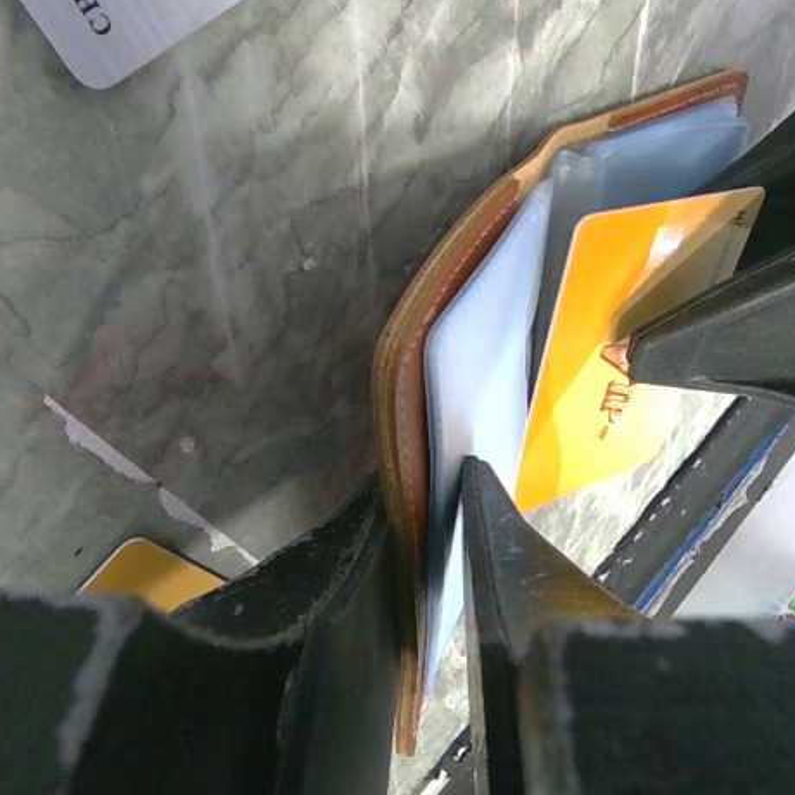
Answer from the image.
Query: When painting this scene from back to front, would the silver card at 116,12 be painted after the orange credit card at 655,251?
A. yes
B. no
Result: A
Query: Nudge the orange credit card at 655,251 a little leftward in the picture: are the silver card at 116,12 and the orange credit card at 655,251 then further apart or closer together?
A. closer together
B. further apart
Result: A
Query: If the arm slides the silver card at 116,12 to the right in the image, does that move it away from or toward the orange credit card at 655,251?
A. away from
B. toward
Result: B
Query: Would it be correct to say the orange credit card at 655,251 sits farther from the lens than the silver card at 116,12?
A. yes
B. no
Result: A
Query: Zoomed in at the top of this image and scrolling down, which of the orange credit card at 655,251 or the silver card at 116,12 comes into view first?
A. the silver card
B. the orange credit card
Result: A
